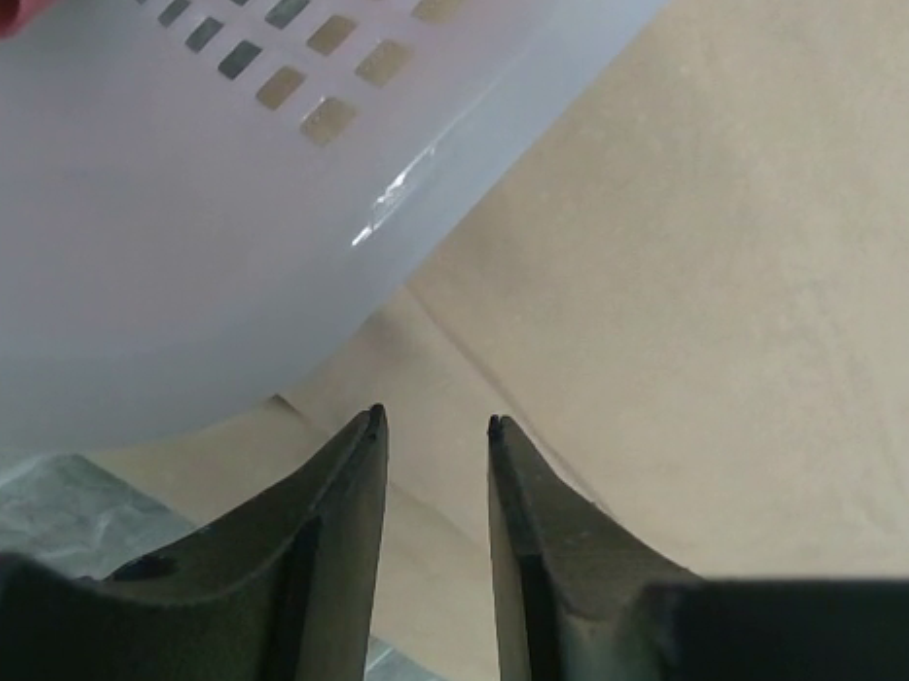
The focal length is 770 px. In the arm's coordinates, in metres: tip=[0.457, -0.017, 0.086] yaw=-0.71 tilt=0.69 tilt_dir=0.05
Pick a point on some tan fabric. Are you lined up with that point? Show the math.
Tan fabric: pixel (744, 296)
Going straight down, the gripper lands at: (311, 309)
Gap right in the picture ≈ 0.167 m
Gap up in the picture ≈ -0.027 m
Picture right, in the arm's axes = (cos(yaw), sin(yaw)) = (cos(-0.71), sin(-0.71)) = (0.758, -0.652)
Picture up, in the arm's axes = (-sin(yaw), cos(yaw)) = (0.652, 0.758)
Move = gap right × picture right + gap up × picture up = 0.167 × (0.758, -0.652) + (-0.027) × (0.652, 0.758) = (0.109, -0.129) m
New position = tip + move = (0.457, -0.017) + (0.109, -0.129) = (0.566, -0.146) m
Distance to move = √(0.109² + (-0.129)²) = 0.169 m
Lined up (within 0.02 m)? 0.169 ≥ 0.02, so no
